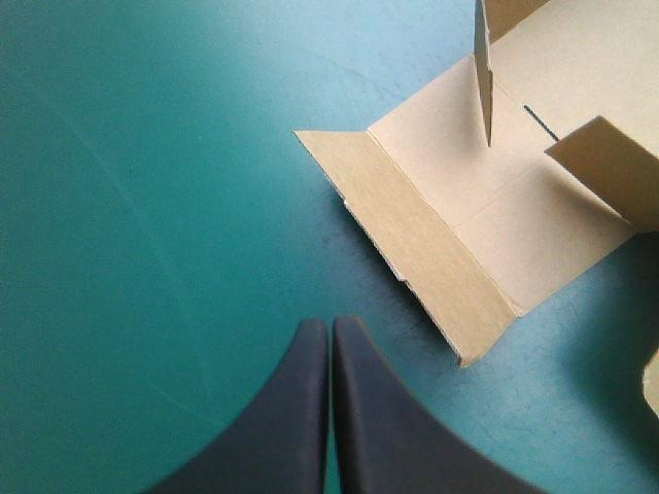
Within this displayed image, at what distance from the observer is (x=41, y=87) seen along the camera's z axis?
0.456 m

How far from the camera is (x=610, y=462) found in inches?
12.96

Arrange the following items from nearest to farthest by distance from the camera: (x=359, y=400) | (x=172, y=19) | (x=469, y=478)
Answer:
(x=469, y=478) < (x=359, y=400) < (x=172, y=19)

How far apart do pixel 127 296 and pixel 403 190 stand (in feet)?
0.751

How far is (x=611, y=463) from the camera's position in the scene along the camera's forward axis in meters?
0.329

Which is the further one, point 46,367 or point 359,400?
point 46,367

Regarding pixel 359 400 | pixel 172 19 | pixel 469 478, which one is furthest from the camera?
pixel 172 19

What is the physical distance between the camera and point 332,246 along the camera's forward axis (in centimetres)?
38.4

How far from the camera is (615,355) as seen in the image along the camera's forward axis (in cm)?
33.9

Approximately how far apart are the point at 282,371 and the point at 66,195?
400mm

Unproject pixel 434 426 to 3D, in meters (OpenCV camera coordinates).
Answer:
(0.016, 0.030, 0.074)

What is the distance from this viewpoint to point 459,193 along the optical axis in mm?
365

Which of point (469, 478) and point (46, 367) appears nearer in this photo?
point (469, 478)

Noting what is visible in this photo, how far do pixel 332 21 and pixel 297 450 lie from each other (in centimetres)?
40.8

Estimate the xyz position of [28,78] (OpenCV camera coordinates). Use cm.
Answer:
(-26.6, -12.8, 46.1)

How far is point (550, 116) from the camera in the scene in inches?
14.18

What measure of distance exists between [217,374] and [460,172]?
0.759 ft

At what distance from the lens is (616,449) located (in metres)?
0.330

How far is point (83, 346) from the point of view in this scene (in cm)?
39.7

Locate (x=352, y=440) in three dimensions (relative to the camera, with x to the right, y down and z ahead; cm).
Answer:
(0.4, 3.1, 7.2)

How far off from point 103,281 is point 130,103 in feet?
0.500

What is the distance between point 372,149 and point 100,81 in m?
0.253

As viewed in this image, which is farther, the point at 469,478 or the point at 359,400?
the point at 359,400
